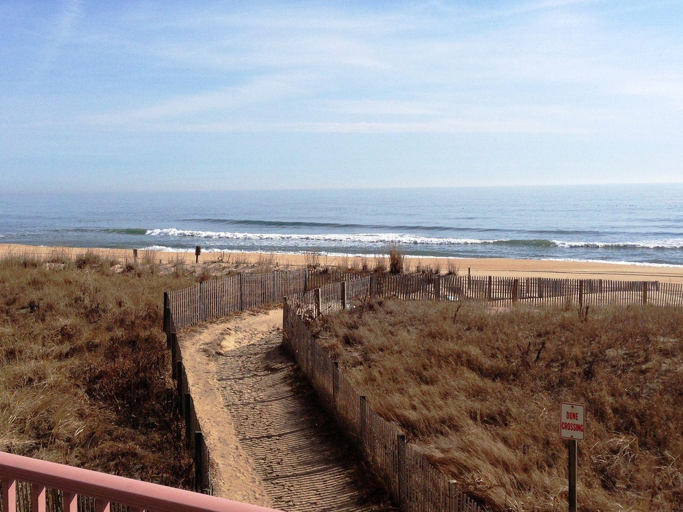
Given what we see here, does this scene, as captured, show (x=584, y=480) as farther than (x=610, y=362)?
No

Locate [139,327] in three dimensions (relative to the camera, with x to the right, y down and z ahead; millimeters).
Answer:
(-4458, 1576, 14194)

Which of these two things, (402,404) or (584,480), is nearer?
(584,480)

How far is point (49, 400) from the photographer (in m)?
9.54

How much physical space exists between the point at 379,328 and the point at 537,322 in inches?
138

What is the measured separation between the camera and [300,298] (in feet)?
56.4

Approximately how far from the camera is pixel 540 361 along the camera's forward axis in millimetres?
11857

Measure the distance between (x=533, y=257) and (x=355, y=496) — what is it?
143ft

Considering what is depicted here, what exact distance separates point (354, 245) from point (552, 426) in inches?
1938

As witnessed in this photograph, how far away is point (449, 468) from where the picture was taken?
7909 mm

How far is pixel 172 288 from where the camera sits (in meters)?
18.7

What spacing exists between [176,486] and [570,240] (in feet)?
189

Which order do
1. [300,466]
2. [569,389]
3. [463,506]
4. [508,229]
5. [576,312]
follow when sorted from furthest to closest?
[508,229]
[576,312]
[569,389]
[300,466]
[463,506]

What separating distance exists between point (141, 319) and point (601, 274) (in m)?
29.8

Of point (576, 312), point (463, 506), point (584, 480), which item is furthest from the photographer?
point (576, 312)

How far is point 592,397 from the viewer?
391 inches

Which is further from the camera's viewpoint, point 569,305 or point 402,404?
point 569,305

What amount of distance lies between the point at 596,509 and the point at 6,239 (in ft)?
201

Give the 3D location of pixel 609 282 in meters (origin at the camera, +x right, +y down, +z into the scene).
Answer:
(8.54, 0.84, 21.26)

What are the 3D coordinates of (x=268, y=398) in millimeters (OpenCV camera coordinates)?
(-1306, 2551, 11607)

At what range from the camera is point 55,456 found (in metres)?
7.94

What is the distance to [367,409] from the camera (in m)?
8.59

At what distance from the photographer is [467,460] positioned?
312 inches
